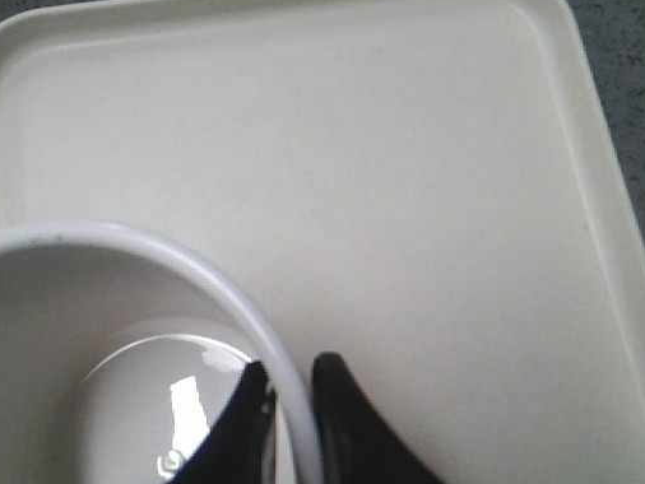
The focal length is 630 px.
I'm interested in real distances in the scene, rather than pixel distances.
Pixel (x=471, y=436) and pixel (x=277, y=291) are 7.8 cm apart.
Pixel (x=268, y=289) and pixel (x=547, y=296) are 9.4 cm apart.
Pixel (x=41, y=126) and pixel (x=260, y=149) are 8.0 cm apart.
